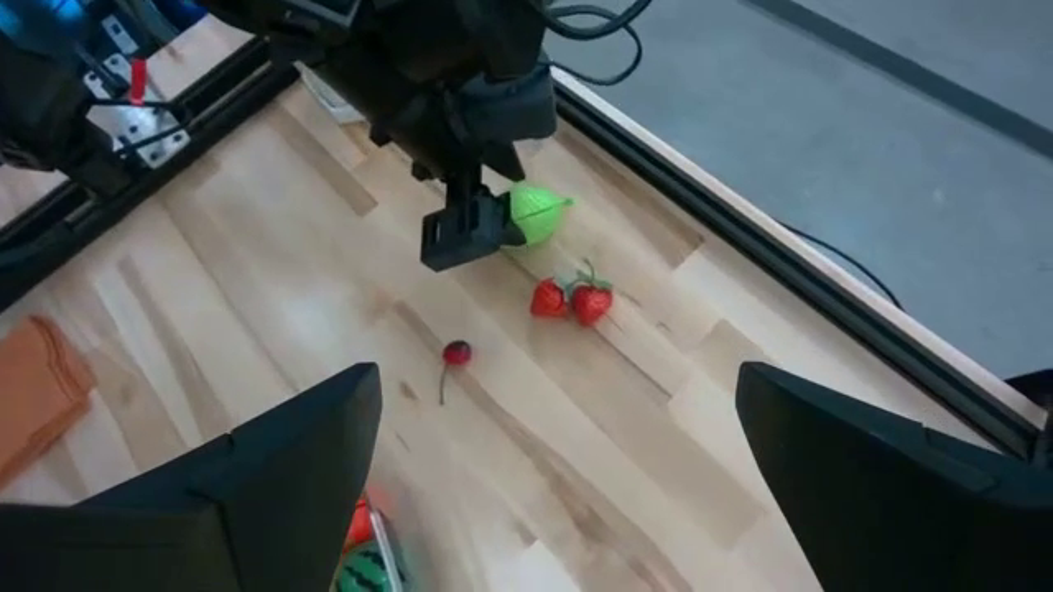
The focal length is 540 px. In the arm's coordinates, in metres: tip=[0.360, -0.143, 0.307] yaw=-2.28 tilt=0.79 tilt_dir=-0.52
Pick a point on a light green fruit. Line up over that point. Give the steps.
Light green fruit: at (538, 206)
Where the gripper would land: (617, 487)
Gap right in the image ≈ -0.049 m
Gap up in the image ≈ 0.216 m
Image right, in the arm's axes = (cos(yaw), sin(yaw)) = (cos(-2.28), sin(-2.28)) = (-0.651, -0.759)
Image up, in the arm's axes = (-sin(yaw), cos(yaw)) = (0.759, -0.651)
Move = gap right × image right + gap up × image up = -0.049 × (-0.651, -0.759) + 0.216 × (0.759, -0.651) = (0.196, -0.103) m
Goal = tip + move = (0.360, -0.143) + (0.196, -0.103) = (0.556, -0.246) m
Length of the move = √(0.196² + (-0.103)²) = 0.221 m
Lined up to begin with (within 0.02 m)? 0.221 ≥ 0.02, so no
